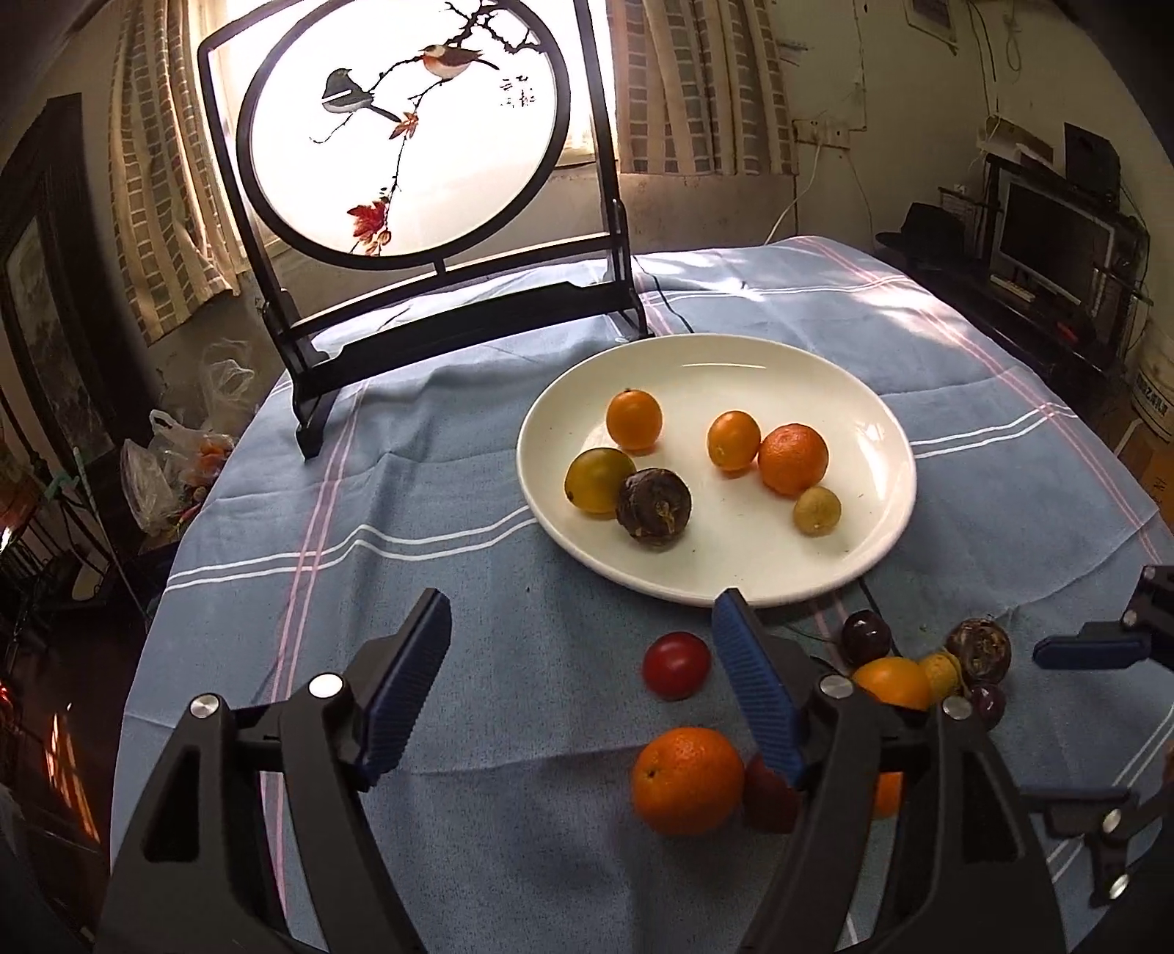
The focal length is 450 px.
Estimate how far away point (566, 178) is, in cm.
89.7
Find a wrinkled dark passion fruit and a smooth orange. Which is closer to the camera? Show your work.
Wrinkled dark passion fruit: at (653, 506), depth: about 22.9 cm
Smooth orange: at (633, 419), depth: about 28.7 cm
Comparison: 22.9 < 28.7
Answer: wrinkled dark passion fruit
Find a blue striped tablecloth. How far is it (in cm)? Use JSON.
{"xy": [455, 469], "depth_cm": 33.0}
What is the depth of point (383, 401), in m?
0.403
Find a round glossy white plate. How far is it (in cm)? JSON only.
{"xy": [873, 528], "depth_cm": 21.4}
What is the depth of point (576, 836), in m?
0.143
